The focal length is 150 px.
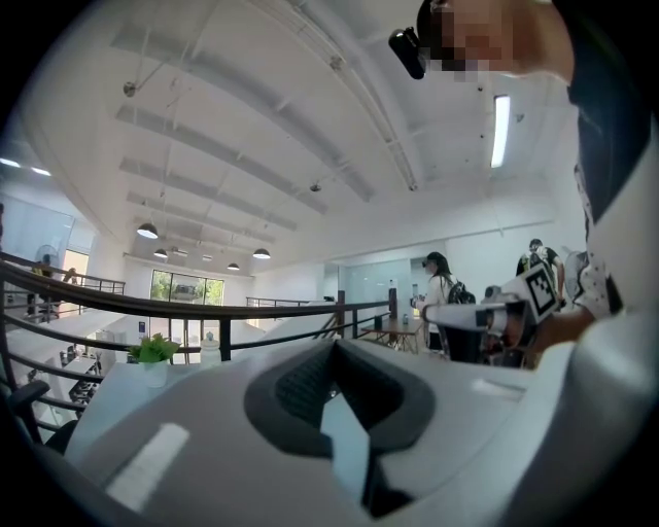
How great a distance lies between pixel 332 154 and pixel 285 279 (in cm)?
441.9

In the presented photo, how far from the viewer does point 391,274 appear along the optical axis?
16.960 ft

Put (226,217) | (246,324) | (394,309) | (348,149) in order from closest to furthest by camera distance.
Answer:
(348,149) → (394,309) → (226,217) → (246,324)

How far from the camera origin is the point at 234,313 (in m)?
0.777

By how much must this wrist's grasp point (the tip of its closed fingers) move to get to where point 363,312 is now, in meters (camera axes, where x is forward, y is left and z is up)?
(4.989, -0.991, -1.613)

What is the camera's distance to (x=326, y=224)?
4.733 metres

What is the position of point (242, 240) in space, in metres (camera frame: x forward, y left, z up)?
(6.039, 3.938, 0.997)

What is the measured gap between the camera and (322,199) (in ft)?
13.890

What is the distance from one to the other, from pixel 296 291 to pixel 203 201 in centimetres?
413.3

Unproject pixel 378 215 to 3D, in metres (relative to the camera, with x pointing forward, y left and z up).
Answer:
(3.733, -1.101, 1.209)

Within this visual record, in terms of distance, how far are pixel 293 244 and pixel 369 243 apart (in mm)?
2950

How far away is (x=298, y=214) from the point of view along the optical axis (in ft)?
16.299

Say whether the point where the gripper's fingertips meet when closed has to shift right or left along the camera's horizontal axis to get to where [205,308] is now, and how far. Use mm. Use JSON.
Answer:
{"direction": "left", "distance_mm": 689}

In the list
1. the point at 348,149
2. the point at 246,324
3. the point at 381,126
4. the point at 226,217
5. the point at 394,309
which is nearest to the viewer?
the point at 381,126

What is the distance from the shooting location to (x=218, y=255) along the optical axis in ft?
19.882

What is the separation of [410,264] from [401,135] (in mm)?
3880

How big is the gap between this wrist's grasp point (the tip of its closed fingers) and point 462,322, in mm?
140

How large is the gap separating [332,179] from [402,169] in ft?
5.197

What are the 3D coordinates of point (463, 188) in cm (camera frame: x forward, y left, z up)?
(253.8, -273.6, 158.7)

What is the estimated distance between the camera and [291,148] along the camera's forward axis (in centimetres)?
255.3

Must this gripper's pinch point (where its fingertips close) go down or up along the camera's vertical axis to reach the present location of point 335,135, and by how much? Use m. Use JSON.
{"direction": "up", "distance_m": 2.272}

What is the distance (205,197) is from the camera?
3296mm

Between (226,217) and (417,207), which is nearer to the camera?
(417,207)

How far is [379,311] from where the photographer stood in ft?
15.892

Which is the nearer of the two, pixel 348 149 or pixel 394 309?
pixel 348 149

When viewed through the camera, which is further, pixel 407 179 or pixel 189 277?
pixel 189 277

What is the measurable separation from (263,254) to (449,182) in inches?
201.28
